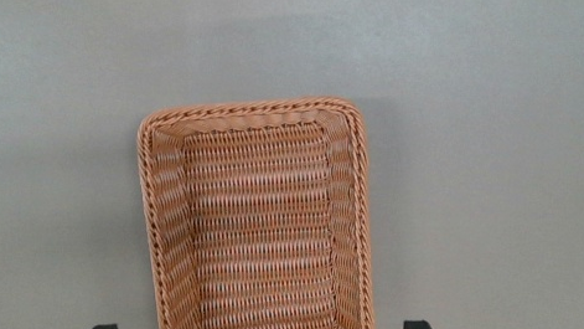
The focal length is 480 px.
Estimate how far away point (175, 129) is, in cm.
53.6
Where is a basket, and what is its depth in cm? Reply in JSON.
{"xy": [257, 204], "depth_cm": 57.8}
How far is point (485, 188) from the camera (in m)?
0.584
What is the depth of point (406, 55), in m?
0.559
